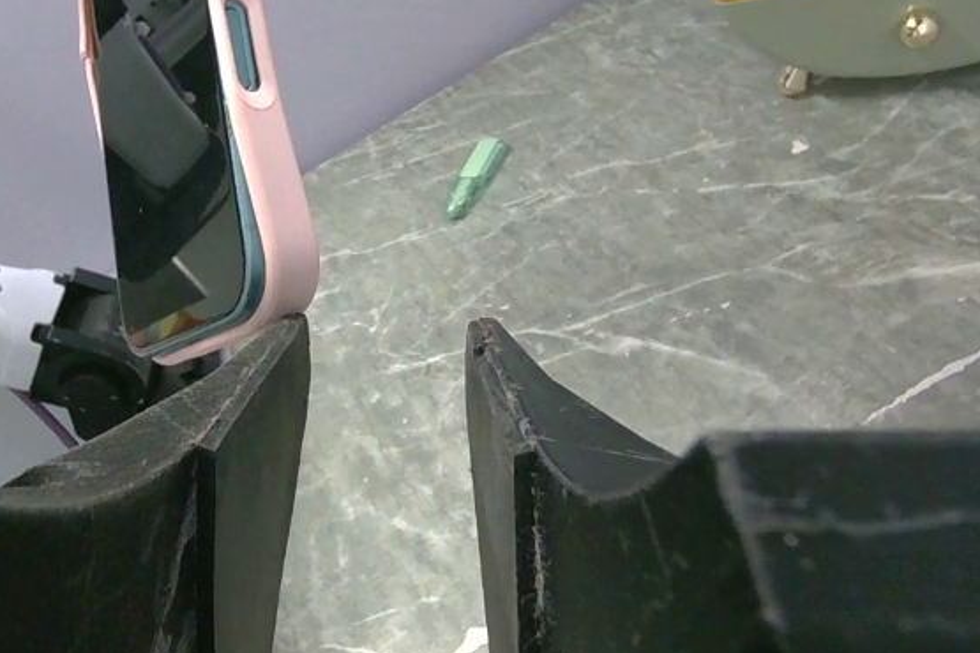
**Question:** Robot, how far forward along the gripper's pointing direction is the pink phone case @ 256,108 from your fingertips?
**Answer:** 28 millimeters

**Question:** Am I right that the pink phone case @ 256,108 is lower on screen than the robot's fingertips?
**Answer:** no

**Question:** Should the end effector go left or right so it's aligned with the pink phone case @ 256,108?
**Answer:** left

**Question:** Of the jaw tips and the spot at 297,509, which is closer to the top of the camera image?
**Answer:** the jaw tips

